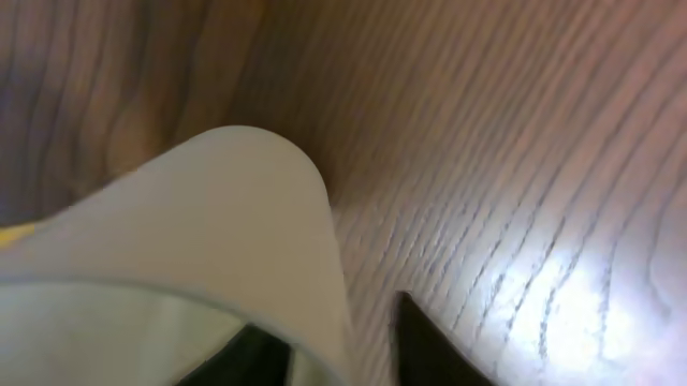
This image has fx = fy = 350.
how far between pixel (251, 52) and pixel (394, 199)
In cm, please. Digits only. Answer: 7.5
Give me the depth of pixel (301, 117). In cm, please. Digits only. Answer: 12.8
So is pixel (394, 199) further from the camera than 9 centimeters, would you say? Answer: Yes
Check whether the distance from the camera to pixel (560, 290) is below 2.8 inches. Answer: No
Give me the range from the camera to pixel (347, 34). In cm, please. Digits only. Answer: 11.9
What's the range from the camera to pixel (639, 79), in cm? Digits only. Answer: 10.7
